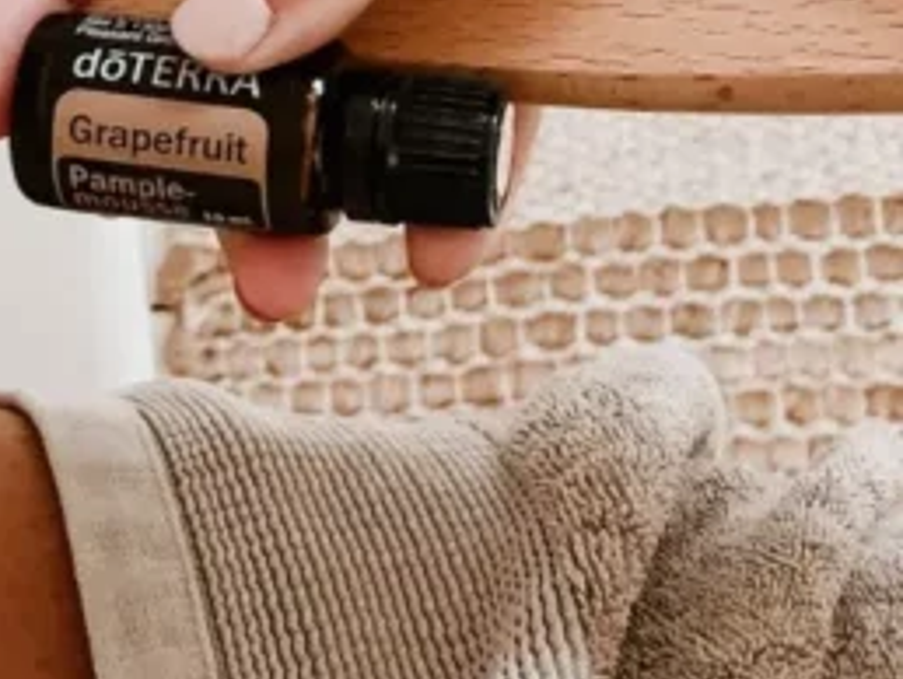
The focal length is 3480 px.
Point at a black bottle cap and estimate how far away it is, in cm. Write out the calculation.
Location: (421, 148)
Opposite edges: (337, 120), (509, 173)
Size in the image = √((509 - 337)² + (173 - 120)²) = 180 px
True size ≈ 2.4 cm
Distance from the camera = focal length · true size / size in the image = 3480 · 2.4 / 180 = 46.4 cm
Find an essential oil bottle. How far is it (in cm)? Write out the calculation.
Location: (250, 134)
Opposite edges: (15, 110), (509, 162)
Size in the image = √((509 - 15)² + (162 - 110)²) = 497 px
True size ≈ 6.7 cm
Distance from the camera = focal length · true size / size in the image = 3480 · 6.7 / 497 = 46.9 cm
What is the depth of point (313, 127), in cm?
46.9
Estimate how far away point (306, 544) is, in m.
0.51
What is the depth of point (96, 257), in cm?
58.1
